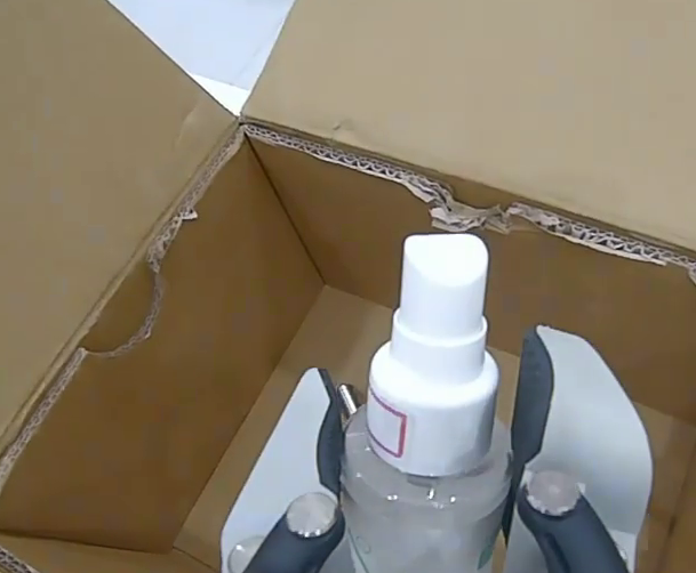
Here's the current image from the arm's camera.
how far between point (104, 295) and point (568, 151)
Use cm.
22 centimetres
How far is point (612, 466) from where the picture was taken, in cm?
8 centimetres
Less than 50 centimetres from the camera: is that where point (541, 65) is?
yes
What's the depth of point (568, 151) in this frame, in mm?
247 millimetres
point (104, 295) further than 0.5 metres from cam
no
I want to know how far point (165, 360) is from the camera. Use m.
0.31 metres
